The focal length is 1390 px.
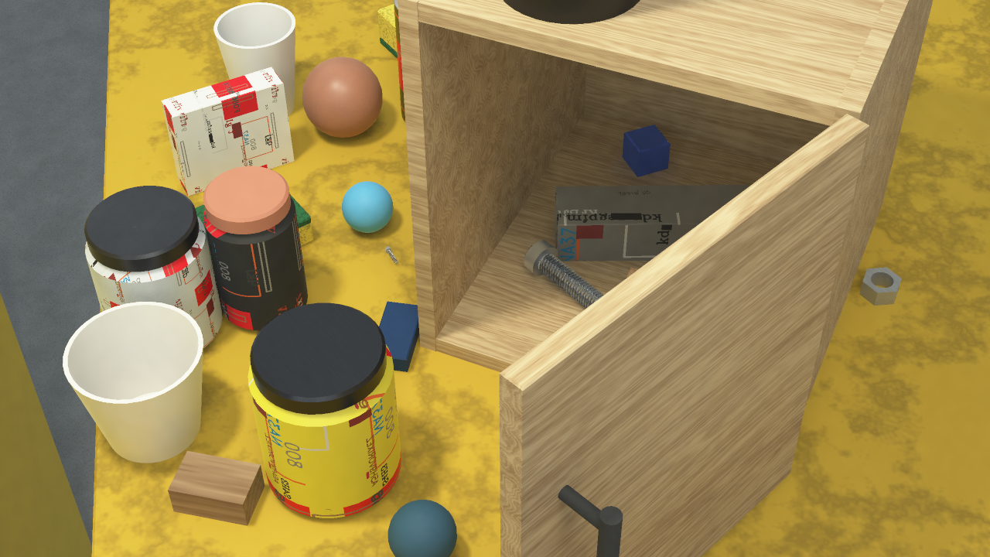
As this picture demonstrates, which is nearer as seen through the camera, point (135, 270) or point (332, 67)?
point (135, 270)

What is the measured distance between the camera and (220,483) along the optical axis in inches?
35.01

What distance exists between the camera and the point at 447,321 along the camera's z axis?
39.54 inches

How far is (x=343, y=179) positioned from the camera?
113.8cm

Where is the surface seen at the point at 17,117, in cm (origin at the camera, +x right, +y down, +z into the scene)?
(-92.7, -31.3, 270.3)

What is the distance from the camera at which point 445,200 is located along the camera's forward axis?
3.050ft

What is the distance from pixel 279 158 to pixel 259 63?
3.08 inches

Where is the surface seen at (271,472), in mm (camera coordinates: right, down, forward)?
(-141, 123, 884)

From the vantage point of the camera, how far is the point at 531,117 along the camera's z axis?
1.050 meters

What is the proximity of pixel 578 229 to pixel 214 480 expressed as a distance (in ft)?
1.053

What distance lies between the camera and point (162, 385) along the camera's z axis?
3.171ft

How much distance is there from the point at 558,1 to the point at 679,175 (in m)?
0.373

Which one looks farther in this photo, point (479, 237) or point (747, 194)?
point (479, 237)

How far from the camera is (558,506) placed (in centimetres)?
67.4

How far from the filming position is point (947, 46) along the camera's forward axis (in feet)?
4.152

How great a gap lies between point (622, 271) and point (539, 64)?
16.5 cm

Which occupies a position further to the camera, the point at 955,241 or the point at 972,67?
the point at 972,67

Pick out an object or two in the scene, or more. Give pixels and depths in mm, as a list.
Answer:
- jar [153,254]: 921 mm
- nut [882,280]: 1041 mm
